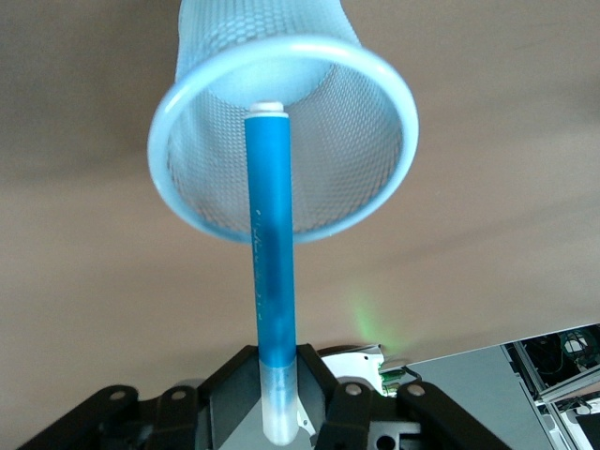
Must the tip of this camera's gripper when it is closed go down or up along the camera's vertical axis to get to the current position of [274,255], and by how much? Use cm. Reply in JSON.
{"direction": "up", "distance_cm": 5.0}

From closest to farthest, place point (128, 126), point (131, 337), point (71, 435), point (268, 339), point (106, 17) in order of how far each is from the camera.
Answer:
point (71, 435)
point (268, 339)
point (106, 17)
point (128, 126)
point (131, 337)

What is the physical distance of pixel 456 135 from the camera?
261 millimetres

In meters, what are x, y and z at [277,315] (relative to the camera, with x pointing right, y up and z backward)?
(-0.009, -0.032, -0.131)

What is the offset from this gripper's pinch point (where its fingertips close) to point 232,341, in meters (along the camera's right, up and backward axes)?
(-0.087, -0.101, -0.343)

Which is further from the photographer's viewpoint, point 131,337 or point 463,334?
point 463,334

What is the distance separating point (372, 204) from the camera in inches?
5.77

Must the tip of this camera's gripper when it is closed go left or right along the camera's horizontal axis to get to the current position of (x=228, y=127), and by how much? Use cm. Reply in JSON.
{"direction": "left", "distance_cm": 2.7}

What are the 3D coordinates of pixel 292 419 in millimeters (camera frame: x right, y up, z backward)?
(-4, -77, -144)

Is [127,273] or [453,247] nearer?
[127,273]

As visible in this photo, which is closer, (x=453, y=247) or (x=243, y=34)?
(x=243, y=34)

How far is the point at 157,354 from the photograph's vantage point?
49.6 centimetres

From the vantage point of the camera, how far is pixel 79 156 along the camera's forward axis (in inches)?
8.64

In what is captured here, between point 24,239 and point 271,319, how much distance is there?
241 mm

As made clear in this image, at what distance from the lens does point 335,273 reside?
15.59 inches

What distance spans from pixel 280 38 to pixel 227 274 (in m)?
0.291

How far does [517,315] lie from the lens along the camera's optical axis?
25.21 inches

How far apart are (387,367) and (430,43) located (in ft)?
2.354

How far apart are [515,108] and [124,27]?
0.807 feet

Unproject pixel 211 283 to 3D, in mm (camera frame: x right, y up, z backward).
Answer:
(-92, -58, -368)

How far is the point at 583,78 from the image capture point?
0.239 metres

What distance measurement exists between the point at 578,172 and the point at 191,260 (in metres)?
0.358

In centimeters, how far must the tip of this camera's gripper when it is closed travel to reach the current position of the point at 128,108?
15.6

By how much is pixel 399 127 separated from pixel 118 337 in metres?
0.432

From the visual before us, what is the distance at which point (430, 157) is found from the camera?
275 mm

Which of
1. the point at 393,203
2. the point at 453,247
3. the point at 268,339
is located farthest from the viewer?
the point at 453,247

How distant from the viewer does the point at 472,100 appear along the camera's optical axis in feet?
0.783
